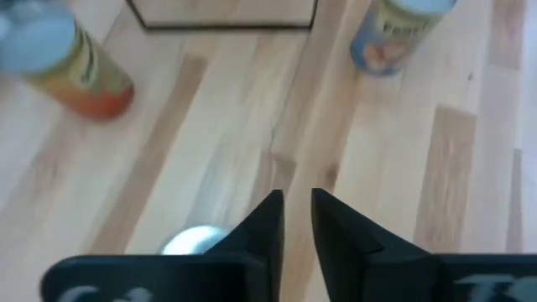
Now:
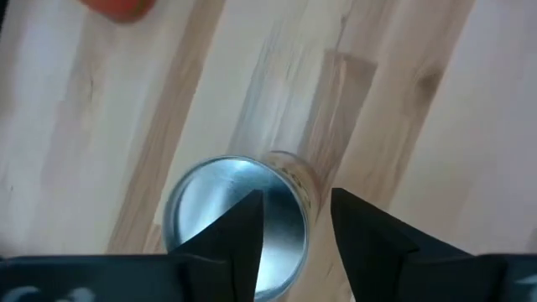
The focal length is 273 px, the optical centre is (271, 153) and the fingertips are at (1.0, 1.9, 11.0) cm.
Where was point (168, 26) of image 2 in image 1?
[137, 128]
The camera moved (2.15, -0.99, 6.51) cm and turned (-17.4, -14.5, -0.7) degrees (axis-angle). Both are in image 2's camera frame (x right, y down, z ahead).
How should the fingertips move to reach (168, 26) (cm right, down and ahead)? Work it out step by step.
Match in image 1: (137, 128)
Lens distortion: small
Corrected for the turn = (137, 128) rotated by (17.4, 14.5, 0.7) degrees = (209, 44)
Parallax in x = 209 - 168 = 41 px
Pixels from centre = 209 - 271 = -62 px
Depth = (focal length · move right - pixels from centre · move ahead) / parallax = (273 · 2.15 - (-62) · 6.51) / 41 = (586.95 - (-403.62)) / 41 = 990.57 / 41 = 24.2 cm
Right of the camera ≈ -9.2 cm
Down from the camera ≈ -11.4 cm
Offset = (right, down, depth) - fingertips = (-9.2, -11.4, 24.2) - (1.0, 1.9, 11.0) = (-10.2, -13.3, 13.2) cm
Between the fingers? no
